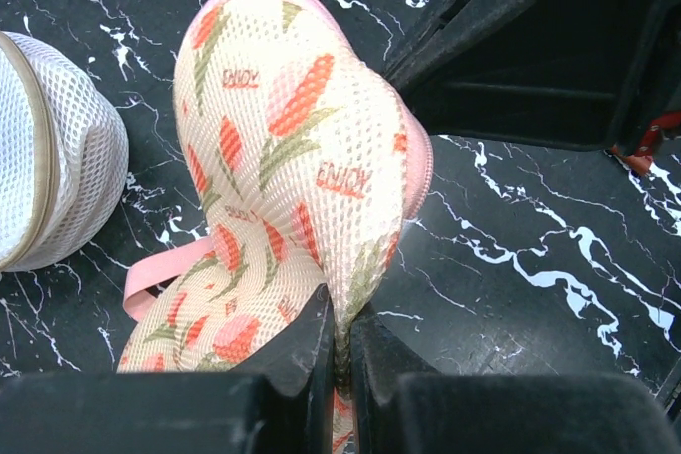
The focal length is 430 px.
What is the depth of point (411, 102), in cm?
13.9
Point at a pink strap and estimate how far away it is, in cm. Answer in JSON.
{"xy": [170, 264], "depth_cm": 29.8}
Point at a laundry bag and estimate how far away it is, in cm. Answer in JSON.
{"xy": [28, 129], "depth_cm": 23.6}
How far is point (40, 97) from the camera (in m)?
0.241
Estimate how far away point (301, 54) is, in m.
0.109
